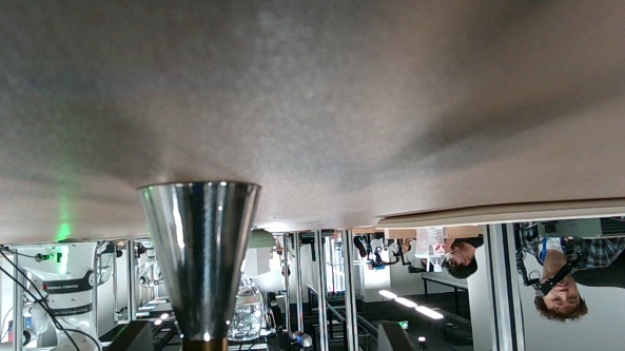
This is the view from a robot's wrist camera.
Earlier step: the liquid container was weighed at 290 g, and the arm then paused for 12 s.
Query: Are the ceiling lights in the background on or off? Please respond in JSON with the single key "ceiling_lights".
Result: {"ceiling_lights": "on"}
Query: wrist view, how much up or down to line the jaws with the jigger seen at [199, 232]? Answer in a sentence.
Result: Offset is 0.054 m up.
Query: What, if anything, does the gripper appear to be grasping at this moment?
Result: The gripper does not appear to be grasping anything, although a shiny metal vessel stands in front of it.
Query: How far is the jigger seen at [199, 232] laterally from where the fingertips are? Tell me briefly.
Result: Close to 0.017 m to the left.
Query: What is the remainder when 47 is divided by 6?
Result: The remainder is 5.
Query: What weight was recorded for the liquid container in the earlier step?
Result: 290 g
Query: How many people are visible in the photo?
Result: Two people are visible in the photo.
